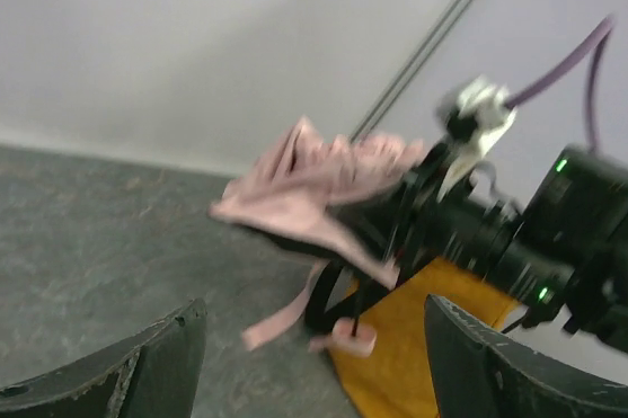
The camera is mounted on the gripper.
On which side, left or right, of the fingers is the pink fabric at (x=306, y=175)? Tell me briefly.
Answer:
The pink fabric at (x=306, y=175) lies to the gripper's left.
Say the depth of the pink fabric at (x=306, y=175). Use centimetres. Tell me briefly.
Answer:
Along the camera's viewing axis, the pink fabric at (x=306, y=175) is 41.0 centimeters out.
